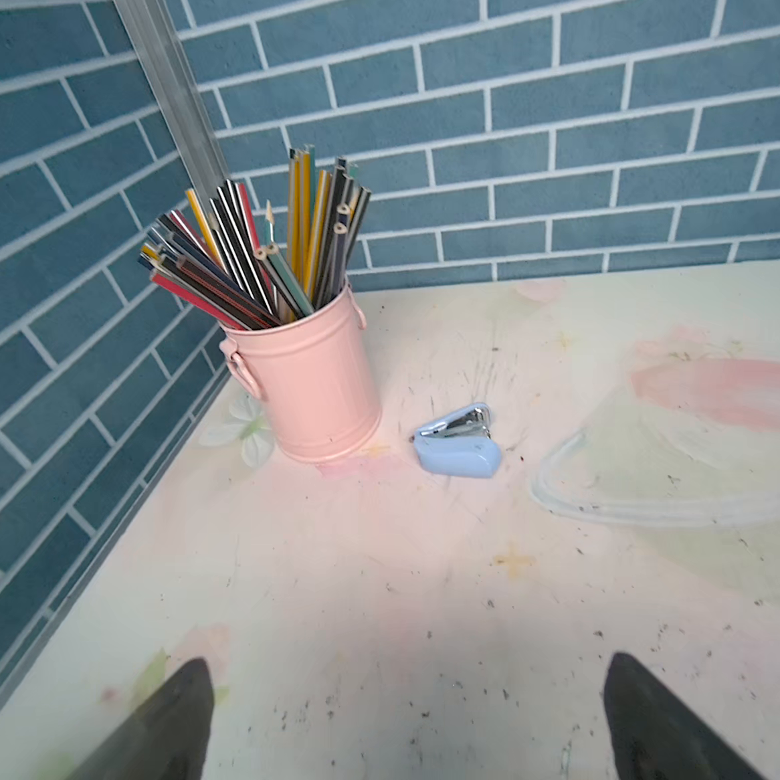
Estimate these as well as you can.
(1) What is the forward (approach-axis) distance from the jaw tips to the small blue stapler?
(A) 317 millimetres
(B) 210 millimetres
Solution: B
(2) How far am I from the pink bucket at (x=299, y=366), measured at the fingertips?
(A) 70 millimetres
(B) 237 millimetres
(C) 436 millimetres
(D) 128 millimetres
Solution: B
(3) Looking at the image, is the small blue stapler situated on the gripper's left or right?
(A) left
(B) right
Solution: B
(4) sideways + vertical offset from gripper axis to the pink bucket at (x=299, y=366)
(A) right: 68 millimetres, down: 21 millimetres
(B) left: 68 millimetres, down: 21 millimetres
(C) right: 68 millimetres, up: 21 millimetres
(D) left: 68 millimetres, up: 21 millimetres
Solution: B
